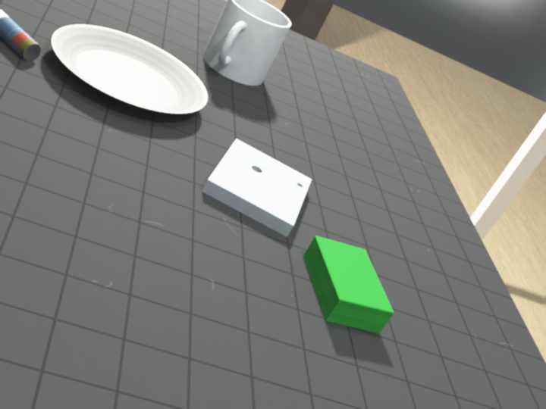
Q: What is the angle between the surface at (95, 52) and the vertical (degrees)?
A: 87
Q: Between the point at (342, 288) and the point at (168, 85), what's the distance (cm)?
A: 36
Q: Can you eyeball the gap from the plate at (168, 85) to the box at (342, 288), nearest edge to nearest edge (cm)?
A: 21
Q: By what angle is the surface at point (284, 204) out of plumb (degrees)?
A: 90
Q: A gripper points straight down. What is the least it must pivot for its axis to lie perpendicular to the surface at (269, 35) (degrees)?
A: 90
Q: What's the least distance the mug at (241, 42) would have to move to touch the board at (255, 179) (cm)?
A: 17
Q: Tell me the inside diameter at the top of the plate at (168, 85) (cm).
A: 18
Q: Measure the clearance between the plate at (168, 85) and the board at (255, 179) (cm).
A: 5
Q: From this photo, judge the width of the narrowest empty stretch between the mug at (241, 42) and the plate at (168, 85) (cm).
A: 6
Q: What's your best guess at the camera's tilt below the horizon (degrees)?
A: 27
